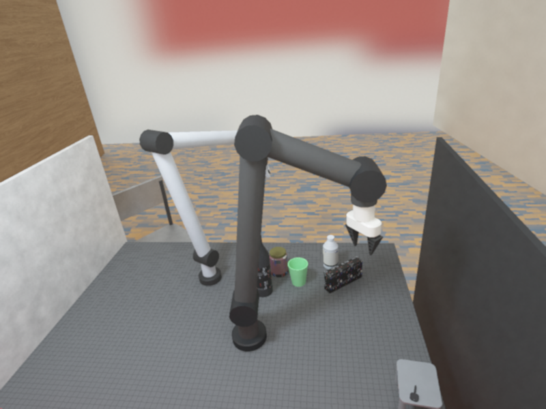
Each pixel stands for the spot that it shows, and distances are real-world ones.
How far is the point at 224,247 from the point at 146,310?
495 mm

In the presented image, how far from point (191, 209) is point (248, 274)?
40.0 cm

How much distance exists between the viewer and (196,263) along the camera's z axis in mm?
1693

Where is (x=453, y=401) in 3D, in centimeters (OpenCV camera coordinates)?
(66.2, 72.5, 130.1)

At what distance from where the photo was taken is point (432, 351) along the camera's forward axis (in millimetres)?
1552

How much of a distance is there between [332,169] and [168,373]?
0.857 m

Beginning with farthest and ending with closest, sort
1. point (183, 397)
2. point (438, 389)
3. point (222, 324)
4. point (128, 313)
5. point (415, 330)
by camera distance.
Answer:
point (128, 313)
point (222, 324)
point (415, 330)
point (183, 397)
point (438, 389)

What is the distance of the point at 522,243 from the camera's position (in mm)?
837

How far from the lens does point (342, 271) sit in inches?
56.25

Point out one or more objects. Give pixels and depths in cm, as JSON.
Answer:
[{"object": "jar", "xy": [278, 262], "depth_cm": 150.8}, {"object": "bottle", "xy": [330, 253], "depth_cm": 153.6}, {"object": "cup", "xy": [298, 275], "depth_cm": 145.4}, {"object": "box", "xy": [342, 274], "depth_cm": 143.8}]

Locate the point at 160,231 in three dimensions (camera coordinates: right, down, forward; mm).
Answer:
(-821, 196, 2577)

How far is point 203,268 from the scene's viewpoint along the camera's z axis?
4.998ft

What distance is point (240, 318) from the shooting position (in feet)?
3.806

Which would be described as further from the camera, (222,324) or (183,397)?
(222,324)

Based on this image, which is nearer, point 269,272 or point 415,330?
point 415,330

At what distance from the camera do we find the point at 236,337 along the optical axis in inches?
48.78

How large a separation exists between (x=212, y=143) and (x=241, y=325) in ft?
2.294

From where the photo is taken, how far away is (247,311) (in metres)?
1.145
